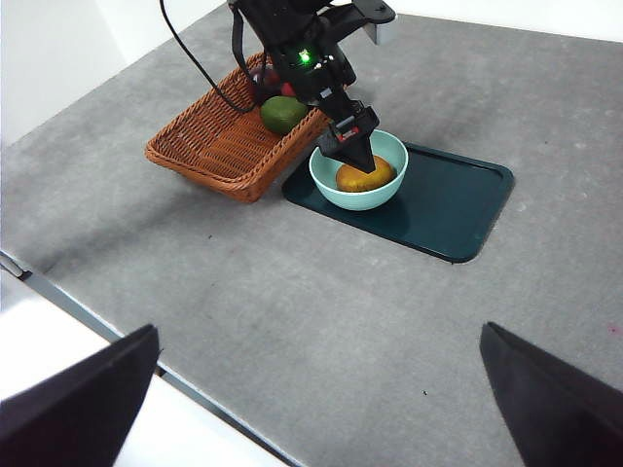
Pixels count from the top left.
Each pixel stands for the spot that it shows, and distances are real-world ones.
Report the point-to-point distance between the spot at pixel (368, 72) and the spot at pixel (146, 212). Answer in a sentence.
The direct distance between the spot at pixel (368, 72) and the spot at pixel (146, 212) works out to 17.2 in.

the spot at pixel (146, 212) vs the spot at pixel (448, 285), which is further away
Answer in a sentence.
In terms of distance to the camera, between the spot at pixel (146, 212) and the spot at pixel (448, 285) the larger belongs to the spot at pixel (146, 212).

How much extra distance from the camera does the spot at pixel (68, 137) have compared with the spot at pixel (406, 360)? Answer in a sentence.
The extra depth of the spot at pixel (68, 137) over the spot at pixel (406, 360) is 13.5 in.

